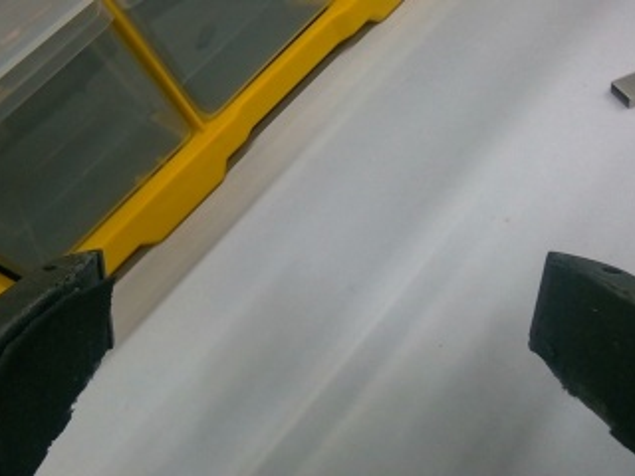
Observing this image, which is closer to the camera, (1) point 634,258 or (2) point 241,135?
(1) point 634,258

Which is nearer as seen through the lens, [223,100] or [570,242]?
[570,242]

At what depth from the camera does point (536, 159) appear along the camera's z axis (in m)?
0.17

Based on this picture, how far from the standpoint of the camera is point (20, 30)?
157 mm

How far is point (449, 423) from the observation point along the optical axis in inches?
5.02

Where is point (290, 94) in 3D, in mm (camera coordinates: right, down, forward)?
(-17, -88, 264)

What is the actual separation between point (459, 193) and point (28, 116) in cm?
18.0

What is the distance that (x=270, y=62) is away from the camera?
0.799 ft

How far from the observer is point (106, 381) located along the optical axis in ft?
0.61

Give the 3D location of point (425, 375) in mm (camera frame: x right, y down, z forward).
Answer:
(33, 43, 138)

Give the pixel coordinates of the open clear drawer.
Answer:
(10,129)

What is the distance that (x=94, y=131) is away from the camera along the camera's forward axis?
0.19m

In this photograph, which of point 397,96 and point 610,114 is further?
point 397,96

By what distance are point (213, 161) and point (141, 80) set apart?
0.05 m

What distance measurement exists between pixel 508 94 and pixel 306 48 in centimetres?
11.2

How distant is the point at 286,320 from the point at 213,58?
0.14m

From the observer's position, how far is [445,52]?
0.752 feet

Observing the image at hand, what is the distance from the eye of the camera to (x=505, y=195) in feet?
0.54
